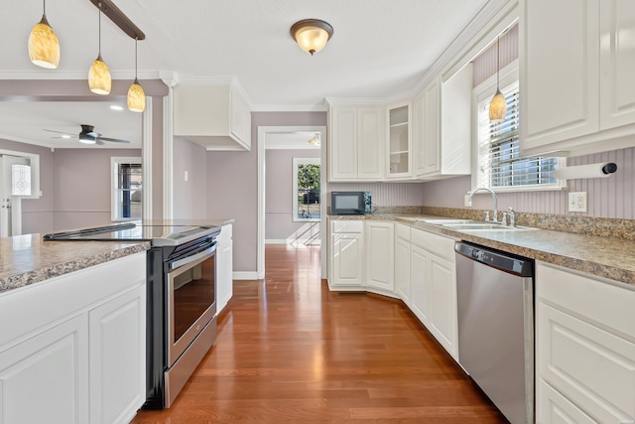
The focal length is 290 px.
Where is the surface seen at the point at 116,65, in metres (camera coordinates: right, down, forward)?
(-1.96, -1.43, 2.87)

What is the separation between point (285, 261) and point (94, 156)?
5723mm

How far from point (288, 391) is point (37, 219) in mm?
8296

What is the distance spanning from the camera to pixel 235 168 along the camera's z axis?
407 centimetres

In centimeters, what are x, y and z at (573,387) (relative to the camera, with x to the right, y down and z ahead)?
(89, 61, 102)

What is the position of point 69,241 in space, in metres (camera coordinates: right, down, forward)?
(-1.15, 0.14, 1.37)

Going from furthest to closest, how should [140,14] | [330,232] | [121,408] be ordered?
[330,232]
[140,14]
[121,408]

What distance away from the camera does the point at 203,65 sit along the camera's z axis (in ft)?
9.35

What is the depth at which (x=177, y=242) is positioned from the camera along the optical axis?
1502 mm

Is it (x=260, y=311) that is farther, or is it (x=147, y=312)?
(x=260, y=311)

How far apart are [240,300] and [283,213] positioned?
4.43m

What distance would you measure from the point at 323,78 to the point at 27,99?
3.20 metres

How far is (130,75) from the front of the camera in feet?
10.00

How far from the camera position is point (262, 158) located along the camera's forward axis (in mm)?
4094

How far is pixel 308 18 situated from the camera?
2127 millimetres

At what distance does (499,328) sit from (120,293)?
1724 mm

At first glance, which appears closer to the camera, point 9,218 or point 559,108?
point 559,108

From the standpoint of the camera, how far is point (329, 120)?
374cm

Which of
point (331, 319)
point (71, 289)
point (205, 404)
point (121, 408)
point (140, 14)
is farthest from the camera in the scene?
point (331, 319)

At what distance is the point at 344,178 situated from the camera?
12.3 feet

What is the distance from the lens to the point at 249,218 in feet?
13.3

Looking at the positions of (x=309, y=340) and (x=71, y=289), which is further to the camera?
(x=309, y=340)

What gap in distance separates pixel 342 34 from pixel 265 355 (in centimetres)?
250
